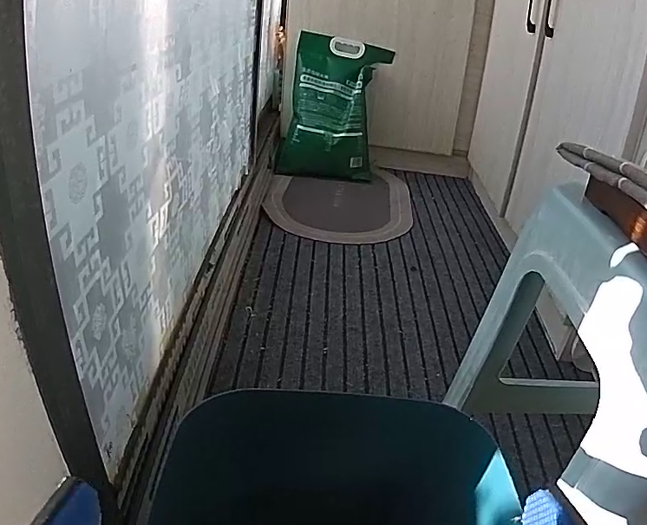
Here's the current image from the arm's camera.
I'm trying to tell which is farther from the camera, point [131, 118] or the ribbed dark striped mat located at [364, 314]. The ribbed dark striped mat located at [364, 314] sits farther back.
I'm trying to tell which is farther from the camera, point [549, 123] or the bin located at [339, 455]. Point [549, 123] sits farther back.
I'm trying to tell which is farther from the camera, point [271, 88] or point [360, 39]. Point [271, 88] sits farther back.
